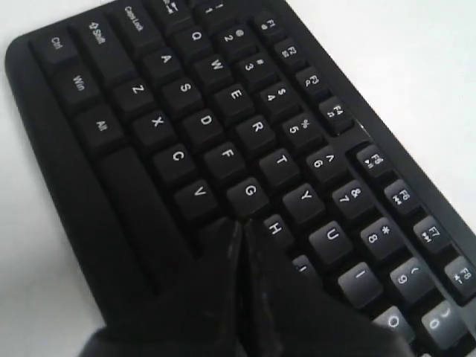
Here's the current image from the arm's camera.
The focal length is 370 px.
Is the keyboard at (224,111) beyond where the jaws end up after a 3 centimetres advance along their pointing direction?
A) No
B) Yes
Answer: B)
aim check on the keyboard, tolerance 2 centimetres
A) Yes
B) No
Answer: B)
